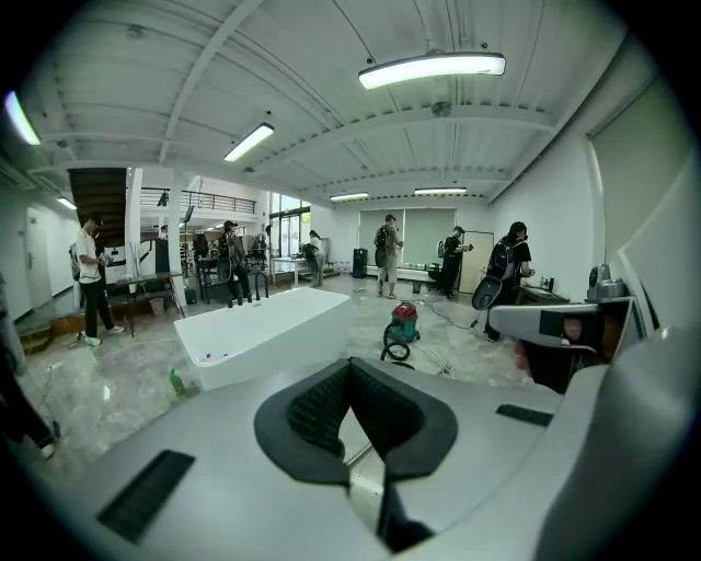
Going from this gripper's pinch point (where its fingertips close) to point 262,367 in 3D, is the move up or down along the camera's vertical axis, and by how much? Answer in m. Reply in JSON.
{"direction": "down", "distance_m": 0.504}

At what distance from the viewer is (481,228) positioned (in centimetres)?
413.6

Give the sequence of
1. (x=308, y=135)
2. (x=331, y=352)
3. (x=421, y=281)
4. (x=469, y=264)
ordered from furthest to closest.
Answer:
(x=421, y=281), (x=469, y=264), (x=308, y=135), (x=331, y=352)

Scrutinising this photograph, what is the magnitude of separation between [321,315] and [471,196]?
18.223 ft

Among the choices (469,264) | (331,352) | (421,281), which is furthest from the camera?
(421,281)

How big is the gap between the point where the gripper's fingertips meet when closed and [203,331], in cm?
131.6

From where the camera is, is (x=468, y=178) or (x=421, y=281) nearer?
(x=468, y=178)

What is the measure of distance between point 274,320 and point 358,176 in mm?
4036

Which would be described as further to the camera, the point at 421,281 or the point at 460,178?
the point at 421,281

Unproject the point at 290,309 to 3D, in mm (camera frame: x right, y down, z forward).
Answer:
(-523, 280, 1415)

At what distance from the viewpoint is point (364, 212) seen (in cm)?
556.3

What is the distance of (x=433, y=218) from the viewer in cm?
471.1

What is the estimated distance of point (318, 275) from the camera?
4385mm

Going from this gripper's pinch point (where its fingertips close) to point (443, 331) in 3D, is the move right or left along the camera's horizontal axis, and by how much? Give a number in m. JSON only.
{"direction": "right", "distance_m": 1.361}

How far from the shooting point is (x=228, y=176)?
2.803 meters

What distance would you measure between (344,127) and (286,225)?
390.0 centimetres

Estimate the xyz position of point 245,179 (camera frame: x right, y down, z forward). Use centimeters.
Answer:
(-241.9, -231.3, 316.2)

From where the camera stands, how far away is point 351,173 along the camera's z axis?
366.9 cm

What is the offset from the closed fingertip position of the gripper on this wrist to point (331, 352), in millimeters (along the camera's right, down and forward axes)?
(-192, 690, 1462)

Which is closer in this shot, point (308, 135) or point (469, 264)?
point (308, 135)

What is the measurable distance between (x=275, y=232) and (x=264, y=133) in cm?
400.7

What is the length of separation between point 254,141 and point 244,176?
6.058 ft

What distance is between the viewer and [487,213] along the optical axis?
3.966 metres

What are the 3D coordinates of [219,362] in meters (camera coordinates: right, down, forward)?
(-0.659, 0.427, 0.661)

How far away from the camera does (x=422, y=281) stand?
5.045 meters

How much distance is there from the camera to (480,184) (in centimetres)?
328.6

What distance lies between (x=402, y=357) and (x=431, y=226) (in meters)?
4.498
